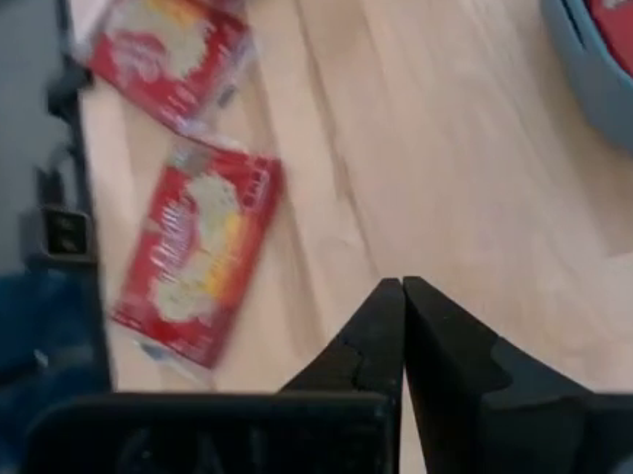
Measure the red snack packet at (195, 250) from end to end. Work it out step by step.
Physical span ~ 15.7 cm
Edge pixels: (161, 347), (232, 150)
Apparent span = sqrt((232 - 161)**2 + (347 - 150)**2) = 209 px
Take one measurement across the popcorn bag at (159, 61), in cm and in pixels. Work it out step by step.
Physical span ~ 10.2 cm
Edge pixels: (134, 102), (197, 0)
Apparent span = sqrt((197 - 134)**2 + (102 - 0)**2) = 120 px
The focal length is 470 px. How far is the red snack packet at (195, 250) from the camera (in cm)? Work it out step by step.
Depth = focal length * physical span / apparent span = 470 * 15.7 / 209 = 35.3 cm
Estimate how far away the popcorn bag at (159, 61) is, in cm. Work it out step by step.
Depth = focal length * physical span / apparent span = 470 * 10.2 / 120 = 40.0 cm
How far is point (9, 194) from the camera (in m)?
1.637
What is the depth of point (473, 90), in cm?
32.0
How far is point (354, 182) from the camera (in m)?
0.338
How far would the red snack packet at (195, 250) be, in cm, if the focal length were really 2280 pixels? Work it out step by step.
Depth = focal length * physical span / apparent span = 2280 * 15.7 / 209 = 171.3 cm
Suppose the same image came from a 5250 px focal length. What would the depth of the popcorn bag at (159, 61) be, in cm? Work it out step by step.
Depth = focal length * physical span / apparent span = 5250 * 10.2 / 120 = 446.2 cm
